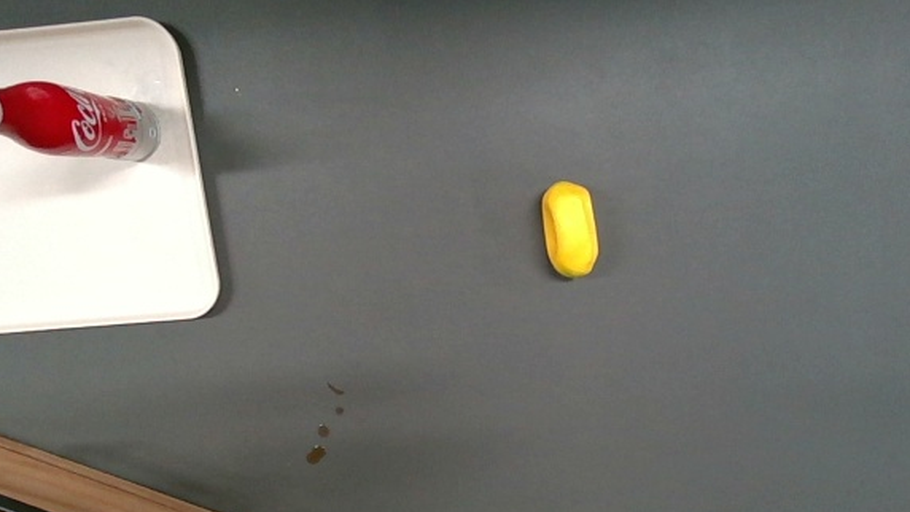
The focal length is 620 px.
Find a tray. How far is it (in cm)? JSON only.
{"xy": [64, 240], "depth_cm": 57.8}
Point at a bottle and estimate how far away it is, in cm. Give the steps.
Pixel: (53, 120)
Opposite edges: (46, 151), (59, 84)
Size in pixels = sqrt((59 - 46)^2 + (151 - 84)^2) = 68 px
Actual size ≈ 5.0 cm
Depth = focal length * actual size / size in pixels = 620 * 5.0 / 68 = 45.6 cm
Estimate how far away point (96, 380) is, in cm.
61.1
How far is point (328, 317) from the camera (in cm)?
58.7
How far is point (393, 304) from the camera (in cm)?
58.2
